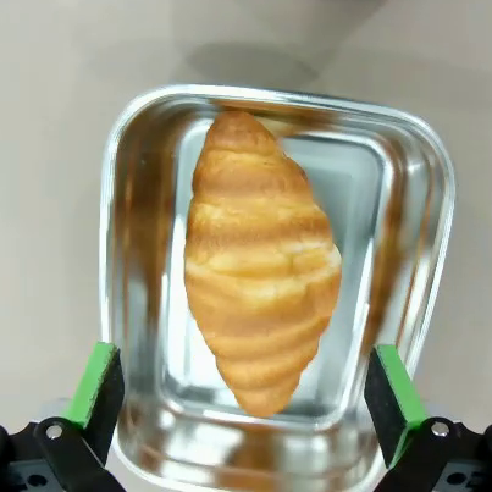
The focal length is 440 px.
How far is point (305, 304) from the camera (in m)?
0.18
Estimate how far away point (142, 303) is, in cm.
19.7
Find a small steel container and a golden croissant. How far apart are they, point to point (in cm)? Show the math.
Small steel container: pixel (126, 213), depth ≈ 17.3 cm
Golden croissant: pixel (261, 261), depth ≈ 17.3 cm
Gap across the image ≈ 5.8 cm
Depth gap = 17.3 - 17.3 = 0.0 cm
Straight-line distance = sqrt(gap across the image^2 + depth gap^2) = sqrt(5.8^2 + 0.0^2) = 5.8 cm
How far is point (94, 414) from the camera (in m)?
0.10
